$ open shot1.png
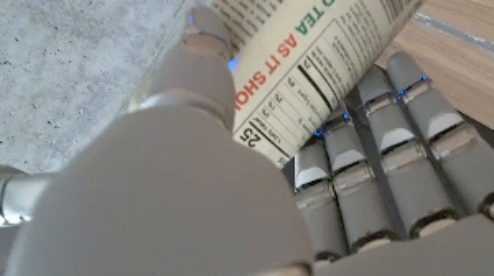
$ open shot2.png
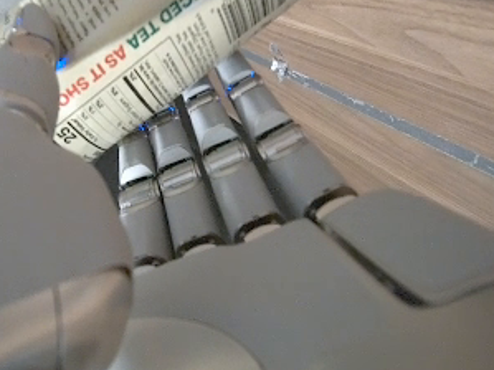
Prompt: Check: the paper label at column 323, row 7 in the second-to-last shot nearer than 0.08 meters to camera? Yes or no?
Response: No.

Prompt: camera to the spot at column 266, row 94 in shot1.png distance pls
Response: 0.127 meters.

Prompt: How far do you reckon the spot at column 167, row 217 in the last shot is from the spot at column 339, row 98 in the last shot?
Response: 0.293 meters.

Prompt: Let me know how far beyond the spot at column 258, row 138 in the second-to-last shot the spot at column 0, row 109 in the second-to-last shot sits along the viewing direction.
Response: 0.740 meters.

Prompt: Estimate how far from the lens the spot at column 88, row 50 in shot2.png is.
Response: 0.111 meters.

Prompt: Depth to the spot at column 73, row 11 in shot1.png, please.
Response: 0.843 meters.

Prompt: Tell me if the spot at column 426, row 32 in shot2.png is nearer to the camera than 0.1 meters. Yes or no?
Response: No.

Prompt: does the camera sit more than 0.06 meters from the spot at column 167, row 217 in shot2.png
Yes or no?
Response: Yes.

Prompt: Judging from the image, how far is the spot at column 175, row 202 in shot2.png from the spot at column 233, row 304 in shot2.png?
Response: 0.057 meters.

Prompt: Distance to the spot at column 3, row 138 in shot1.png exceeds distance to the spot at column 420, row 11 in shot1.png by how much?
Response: 0.558 meters.

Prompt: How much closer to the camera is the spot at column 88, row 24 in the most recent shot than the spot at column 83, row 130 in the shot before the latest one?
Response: 0.859 meters.

